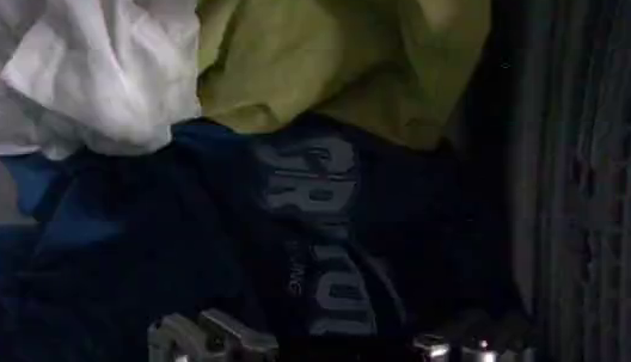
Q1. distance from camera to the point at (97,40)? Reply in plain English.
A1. It's about 10 inches away.

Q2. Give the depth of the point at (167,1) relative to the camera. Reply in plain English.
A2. Estimated at 10 inches.

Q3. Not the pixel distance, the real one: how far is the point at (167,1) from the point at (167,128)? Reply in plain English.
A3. Somewhere around 4 inches.

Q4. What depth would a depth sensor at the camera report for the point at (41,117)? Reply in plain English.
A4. Somewhere near 14 inches.

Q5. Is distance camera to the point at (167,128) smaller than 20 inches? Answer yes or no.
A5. yes

